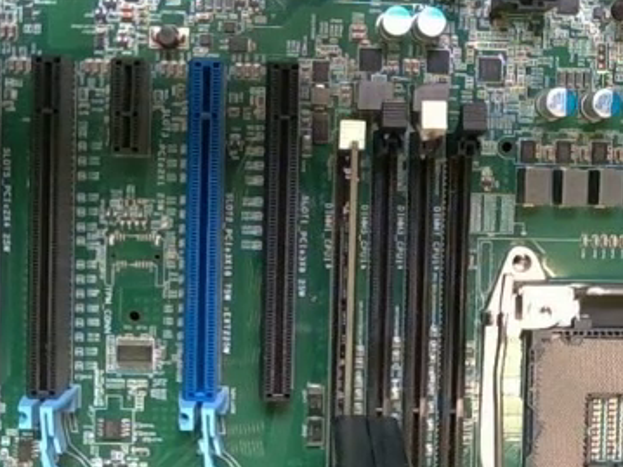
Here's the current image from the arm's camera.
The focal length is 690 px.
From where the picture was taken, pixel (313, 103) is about 7 inches away.
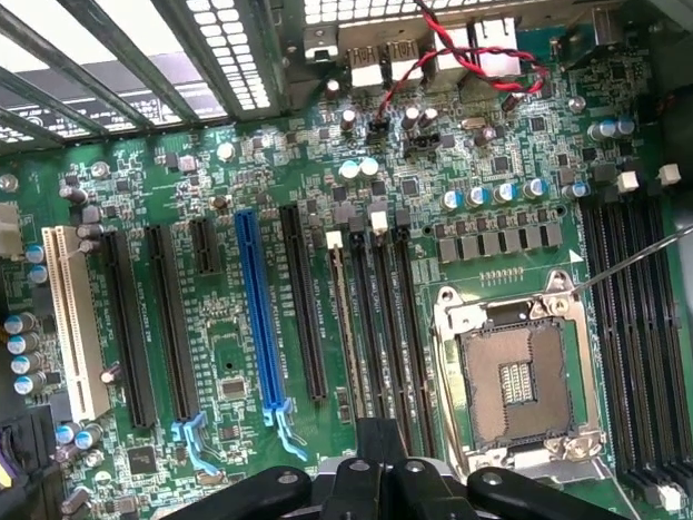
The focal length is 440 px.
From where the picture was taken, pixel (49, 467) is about 8 inches away.
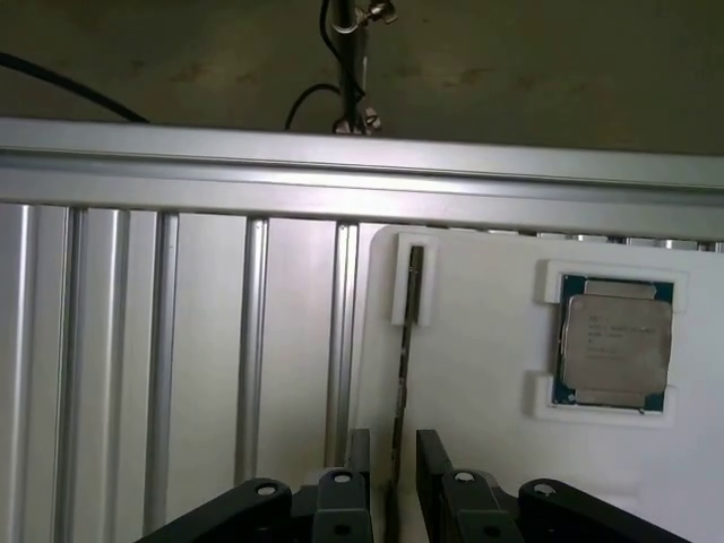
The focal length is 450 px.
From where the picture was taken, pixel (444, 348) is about 7 inches away.
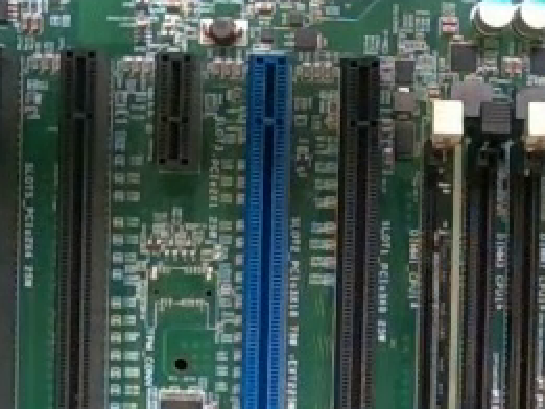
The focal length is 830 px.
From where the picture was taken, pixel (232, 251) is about 8 inches away.
